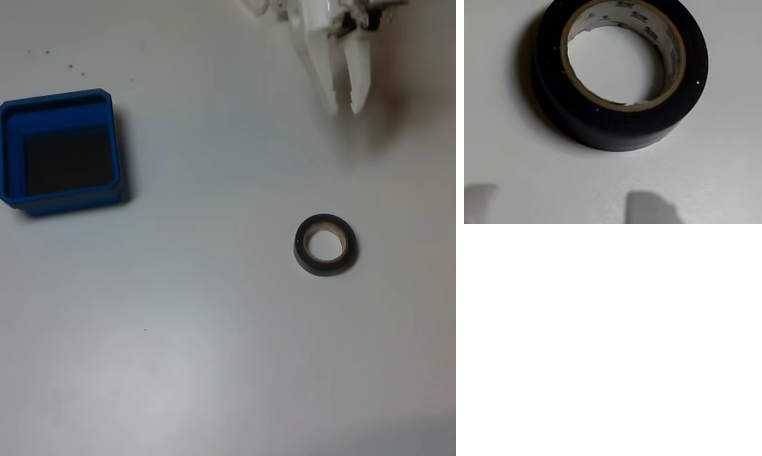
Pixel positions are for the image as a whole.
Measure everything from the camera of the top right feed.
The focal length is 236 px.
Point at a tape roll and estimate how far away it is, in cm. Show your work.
Location: (615, 123)
Endpoints: (533, 47), (706, 81)
Apparent size = sqrt((706 - 533)^2 + (81 - 47)^2) = 176 px
Physical size ≈ 9.3 cm
Distance from the camera = focal length * physical size / apparent size = 236 * 9.3 / 176 = 12.5 cm
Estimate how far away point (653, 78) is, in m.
0.143
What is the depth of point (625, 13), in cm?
13.9
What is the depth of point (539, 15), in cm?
14.5
